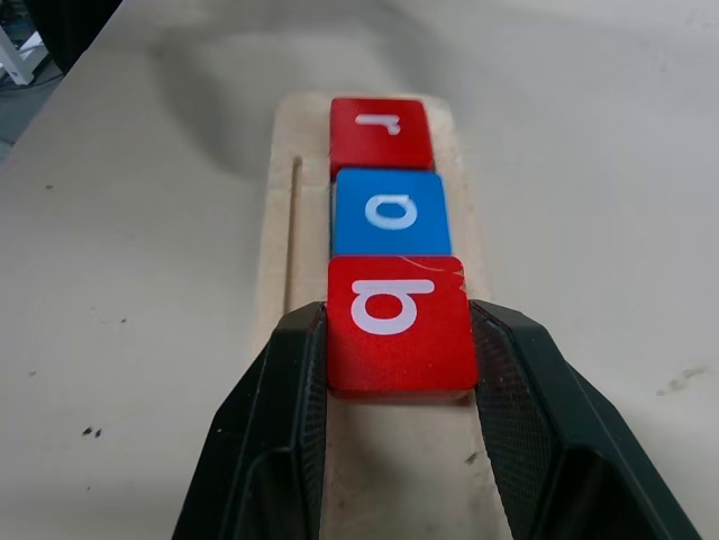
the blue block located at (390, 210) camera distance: 11.4 cm
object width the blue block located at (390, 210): 2.8 cm
